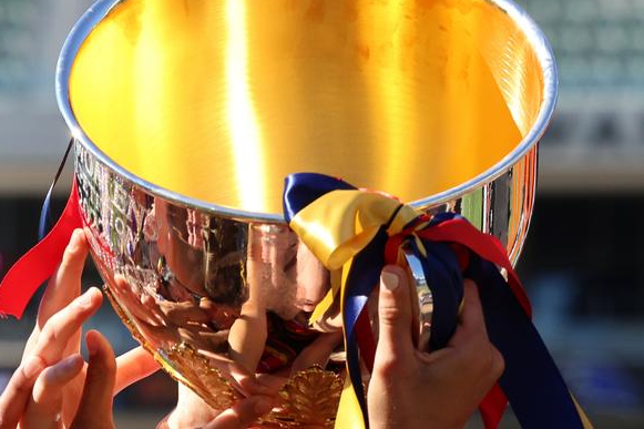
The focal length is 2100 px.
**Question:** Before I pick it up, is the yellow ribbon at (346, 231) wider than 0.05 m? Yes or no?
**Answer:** no

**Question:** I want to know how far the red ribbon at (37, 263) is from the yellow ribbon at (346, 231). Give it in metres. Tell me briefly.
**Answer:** 0.316 m

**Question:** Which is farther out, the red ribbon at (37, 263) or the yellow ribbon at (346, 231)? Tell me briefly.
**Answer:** The red ribbon is the farther one.

